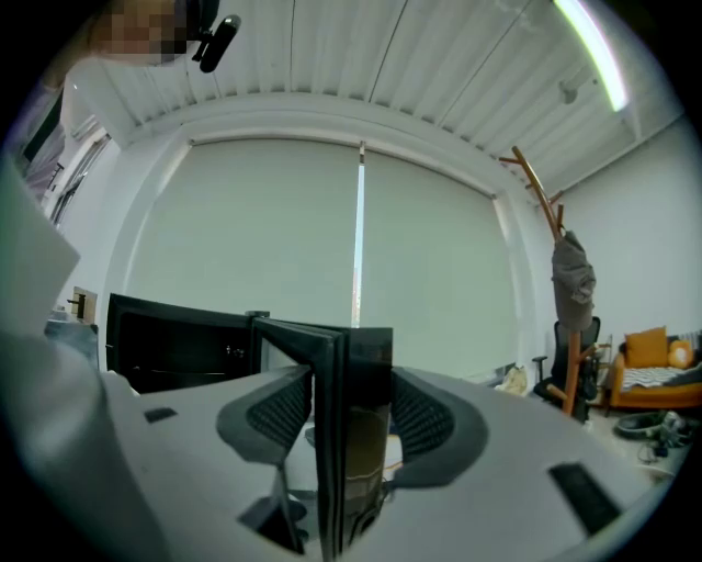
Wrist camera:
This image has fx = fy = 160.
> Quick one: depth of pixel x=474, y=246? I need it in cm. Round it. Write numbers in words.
one hundred thirty-four centimetres
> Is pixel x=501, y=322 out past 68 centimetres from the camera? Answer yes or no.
yes
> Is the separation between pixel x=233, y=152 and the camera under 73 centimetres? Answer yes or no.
no
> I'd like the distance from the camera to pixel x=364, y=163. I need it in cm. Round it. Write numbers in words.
one hundred twenty-five centimetres
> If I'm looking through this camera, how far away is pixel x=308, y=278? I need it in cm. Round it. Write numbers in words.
ninety-seven centimetres
